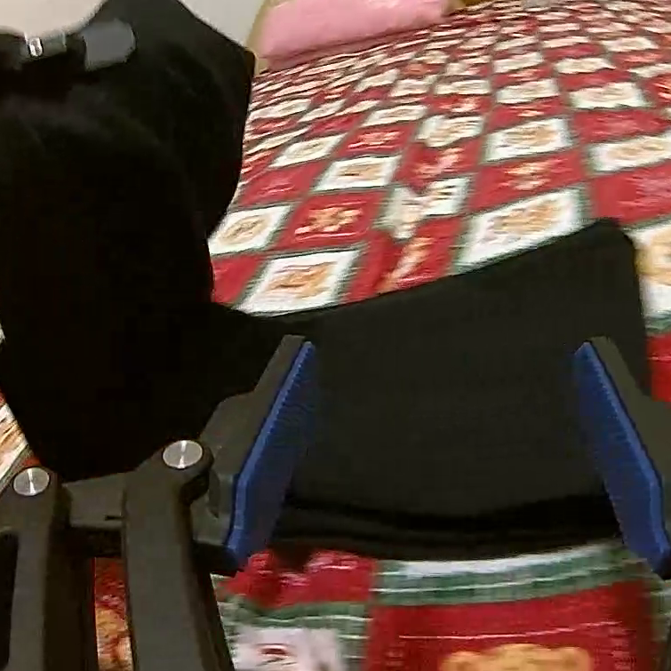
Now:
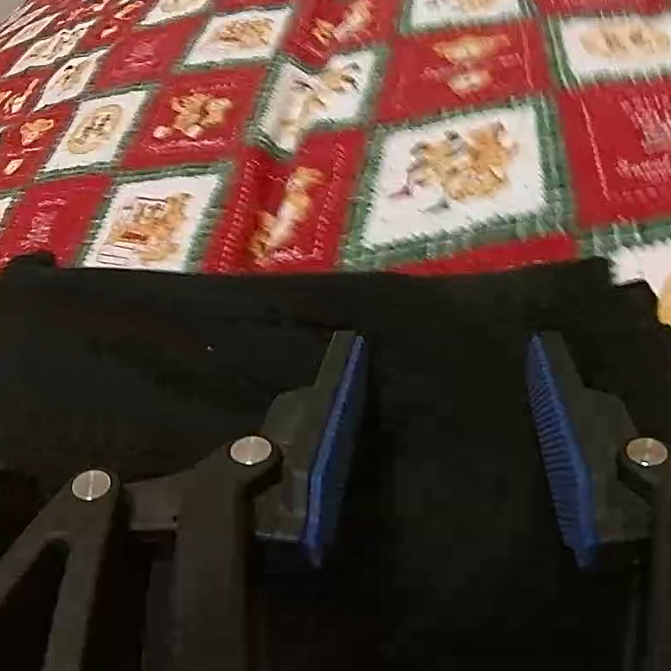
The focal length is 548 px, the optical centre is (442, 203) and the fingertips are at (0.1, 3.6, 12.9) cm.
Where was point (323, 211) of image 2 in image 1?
[433, 255]
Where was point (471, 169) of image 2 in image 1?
[534, 221]
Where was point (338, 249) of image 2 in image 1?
[446, 269]
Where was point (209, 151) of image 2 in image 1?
[346, 238]
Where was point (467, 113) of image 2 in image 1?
[530, 198]
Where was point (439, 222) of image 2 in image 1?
[512, 246]
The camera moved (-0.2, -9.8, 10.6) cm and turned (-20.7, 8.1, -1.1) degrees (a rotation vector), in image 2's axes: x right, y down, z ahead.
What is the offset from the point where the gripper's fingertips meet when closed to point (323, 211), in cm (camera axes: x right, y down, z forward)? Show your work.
Match in image 1: (433, 255)
Lens distortion: small
Corrected for the turn = (433, 255) rotated by (20.7, -8.1, 1.1) degrees = (353, 51)
Disparity in y = 51 - 211 = -160 px
Pixels from centre = 51 - 203 = -152 px
Depth = (focal length * move down - pixels from centre * move ahead) / disparity = (548 * (-9.8) - (-152) * 10.6) / (-160) = (-5370.4 - (-1611.2)) / (-160) = -3759.2 / (-160) = 23.5 cm
Right of the camera = (x - centre x) * depth / focal length = (323 - 442) * 23.5 / 548 = -5.1 cm
Down from the camera = (y - centre y) * depth / focal length = (211 - 203) * 23.5 / 548 = 0.3 cm
Offset = (right, down, depth) - fingertips = (-5.1, 0.3, 23.5) - (0.1, 3.6, 12.9) = (-5.2, -3.3, 10.6) cm
Is that point where the fingertips would close? no
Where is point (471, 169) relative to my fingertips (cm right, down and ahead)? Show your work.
Match in image 1: (534, 221)
Lens distortion: small
Corrected for the turn = (534, 221) rotated by (20.7, -8.1, 1.1) degrees = (459, 18)
Disparity in y = 18 - 169 = -151 px
Pixels from centre = 18 - 203 = -185 px
Depth = (focal length * move down - pixels from centre * move ahead) / disparity = (548 * (-9.8) - (-185) * 10.6) / (-151) = (-5370.4 - (-1961)) / (-151) = -3409.4 / (-151) = 22.6 cm
Right of the camera = (x - centre x) * depth / focal length = (471 - 442) * 22.6 / 548 = 1.2 cm
Down from the camera = (y - centre y) * depth / focal length = (169 - 203) * 22.6 / 548 = -1.4 cm
Offset = (right, down, depth) - fingertips = (1.2, -1.4, 22.6) - (0.1, 3.6, 12.9) = (1.1, -5.0, 9.7) cm
Is that point where the fingertips would close? no
